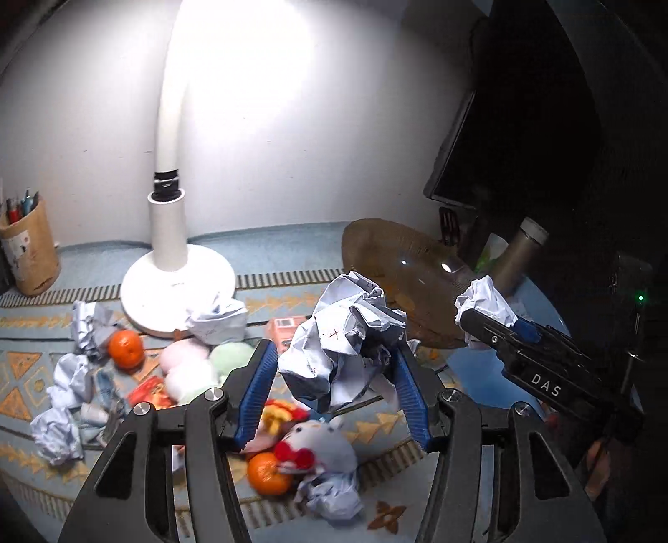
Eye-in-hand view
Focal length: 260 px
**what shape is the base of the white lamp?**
the lamp's base is a round, flat disc.

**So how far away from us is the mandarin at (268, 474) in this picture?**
151 mm

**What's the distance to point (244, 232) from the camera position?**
396 mm

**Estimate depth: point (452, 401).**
71 mm

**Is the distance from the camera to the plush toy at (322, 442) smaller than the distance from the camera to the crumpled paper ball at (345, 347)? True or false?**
false

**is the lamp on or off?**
switched on

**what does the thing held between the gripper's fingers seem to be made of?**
it looks like it's made of paper.

